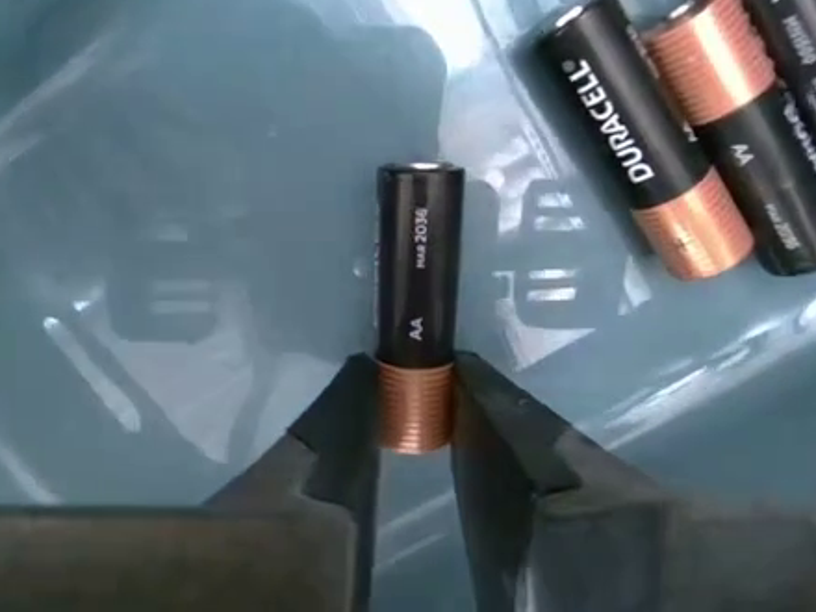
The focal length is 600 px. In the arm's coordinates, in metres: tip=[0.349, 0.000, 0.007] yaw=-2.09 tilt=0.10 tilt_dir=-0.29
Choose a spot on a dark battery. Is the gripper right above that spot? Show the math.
Dark battery: pixel (418, 297)
Going straight down, the gripper lands at: (403, 387)
Error right in the picture ≈ 0.000 m
Error up in the picture ≈ 0.020 m
Picture right, in the arm's axes = (cos(yaw), sin(yaw)) = (cos(-2.09), sin(-2.09)) = (-0.496, -0.868)
Picture up, in the arm's axes = (-sin(yaw), cos(yaw)) = (0.868, -0.496)
Move = error right × picture right + error up × picture up = 0.000 × (-0.496, -0.868) + 0.020 × (0.868, -0.496) = (0.017, -0.010) m
Goal = tip + move = (0.349, 0.000) + (0.017, -0.010) = (0.366, -0.010) m
Distance to move = √(0.017² + (-0.010)²) = 0.01972 m
Lined up (within 0.02 m)? 0.01972 < 0.02, so yes
